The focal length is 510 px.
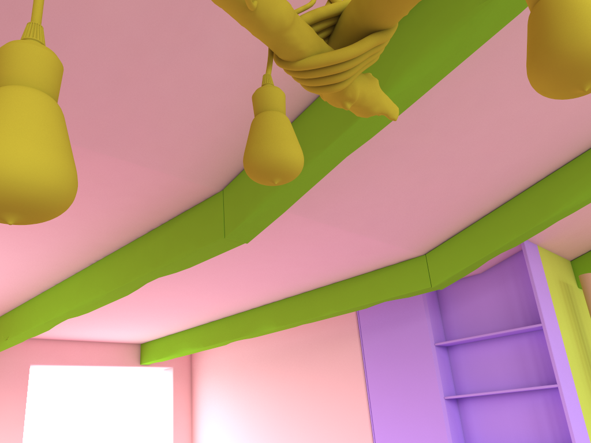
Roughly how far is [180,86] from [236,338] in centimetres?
384

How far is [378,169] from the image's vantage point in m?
2.92

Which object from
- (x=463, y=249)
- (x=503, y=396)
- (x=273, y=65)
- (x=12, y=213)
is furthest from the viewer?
(x=503, y=396)

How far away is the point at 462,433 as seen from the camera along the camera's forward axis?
4.59 meters

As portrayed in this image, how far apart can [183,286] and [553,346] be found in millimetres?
3052

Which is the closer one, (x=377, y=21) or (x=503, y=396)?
(x=377, y=21)

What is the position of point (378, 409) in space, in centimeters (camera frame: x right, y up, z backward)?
(81, -177, -497)

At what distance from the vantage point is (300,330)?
5.93m

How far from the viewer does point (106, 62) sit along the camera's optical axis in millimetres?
1873

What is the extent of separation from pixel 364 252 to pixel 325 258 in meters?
0.30

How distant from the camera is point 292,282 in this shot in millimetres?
4529

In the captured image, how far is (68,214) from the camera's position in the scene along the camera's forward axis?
2.81m

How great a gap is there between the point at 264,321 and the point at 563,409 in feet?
9.03

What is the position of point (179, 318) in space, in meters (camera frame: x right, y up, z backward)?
(-1.25, -0.98, -5.51)

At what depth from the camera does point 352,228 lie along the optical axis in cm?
341

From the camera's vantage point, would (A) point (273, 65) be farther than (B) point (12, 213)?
Yes

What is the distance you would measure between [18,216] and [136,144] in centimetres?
191

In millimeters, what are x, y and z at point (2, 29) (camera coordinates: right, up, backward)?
(-958, 646, -1671)

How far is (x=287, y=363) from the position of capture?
19.6 ft

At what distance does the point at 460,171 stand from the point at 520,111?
20.0 inches

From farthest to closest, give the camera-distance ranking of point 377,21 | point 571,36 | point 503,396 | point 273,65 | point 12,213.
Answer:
point 503,396, point 273,65, point 377,21, point 571,36, point 12,213

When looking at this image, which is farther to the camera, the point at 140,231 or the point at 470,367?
the point at 470,367

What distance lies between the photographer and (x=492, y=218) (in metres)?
3.74
